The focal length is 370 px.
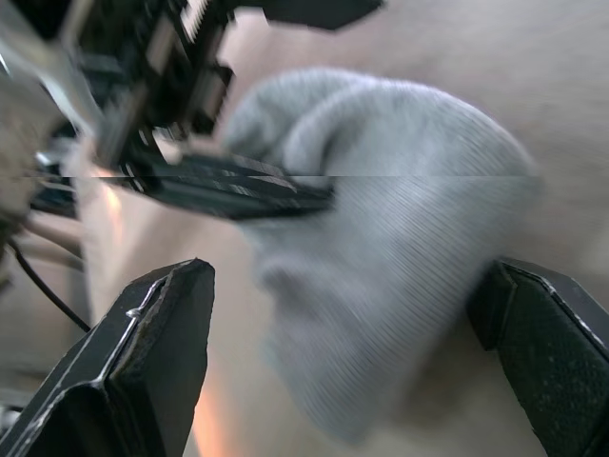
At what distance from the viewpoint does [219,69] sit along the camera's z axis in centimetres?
16.0

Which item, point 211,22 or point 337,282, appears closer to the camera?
point 337,282

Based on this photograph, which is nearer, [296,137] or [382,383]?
[382,383]

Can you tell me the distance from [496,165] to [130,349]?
77mm

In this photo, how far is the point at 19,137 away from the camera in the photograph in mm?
202

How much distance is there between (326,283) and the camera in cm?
9.8

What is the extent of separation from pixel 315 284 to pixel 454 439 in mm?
50

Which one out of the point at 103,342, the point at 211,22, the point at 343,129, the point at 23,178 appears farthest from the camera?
the point at 23,178

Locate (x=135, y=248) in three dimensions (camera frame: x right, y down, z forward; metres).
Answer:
(-0.131, 0.016, 0.289)

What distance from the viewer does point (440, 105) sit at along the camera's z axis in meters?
0.086

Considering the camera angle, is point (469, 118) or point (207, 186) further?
point (207, 186)

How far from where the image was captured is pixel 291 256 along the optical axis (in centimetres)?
11.5

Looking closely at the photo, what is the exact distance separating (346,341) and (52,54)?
132 mm

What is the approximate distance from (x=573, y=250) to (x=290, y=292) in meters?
0.072

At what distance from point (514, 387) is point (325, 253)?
0.054 m

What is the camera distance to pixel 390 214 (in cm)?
8.8

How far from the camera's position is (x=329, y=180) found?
0.112m

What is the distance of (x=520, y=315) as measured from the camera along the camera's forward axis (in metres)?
0.076

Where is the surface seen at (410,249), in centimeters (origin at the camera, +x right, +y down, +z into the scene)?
(2.3, 0.5, 8.2)

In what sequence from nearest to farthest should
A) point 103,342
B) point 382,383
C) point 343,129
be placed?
point 103,342 < point 382,383 < point 343,129

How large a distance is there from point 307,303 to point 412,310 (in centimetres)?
3.0

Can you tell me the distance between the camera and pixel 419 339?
0.083m

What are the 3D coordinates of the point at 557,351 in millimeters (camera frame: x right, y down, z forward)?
(45, 22, 66)
